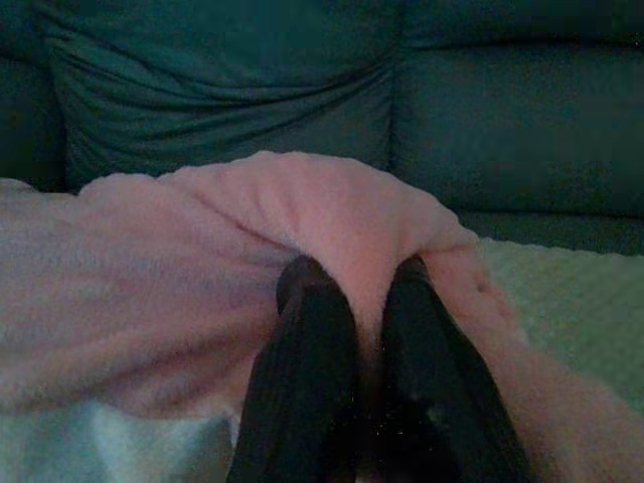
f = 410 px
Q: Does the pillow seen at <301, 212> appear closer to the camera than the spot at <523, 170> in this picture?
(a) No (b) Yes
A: (b)
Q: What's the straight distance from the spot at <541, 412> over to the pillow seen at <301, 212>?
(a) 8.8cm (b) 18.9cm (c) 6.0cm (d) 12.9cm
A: (c)
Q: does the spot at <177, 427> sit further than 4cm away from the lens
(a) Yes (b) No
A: (a)
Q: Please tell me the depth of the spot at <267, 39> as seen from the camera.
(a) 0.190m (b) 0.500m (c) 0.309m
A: (b)
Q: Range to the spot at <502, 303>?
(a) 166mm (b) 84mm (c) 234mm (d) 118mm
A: (d)
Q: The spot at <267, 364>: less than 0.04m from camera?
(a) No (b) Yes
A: (a)
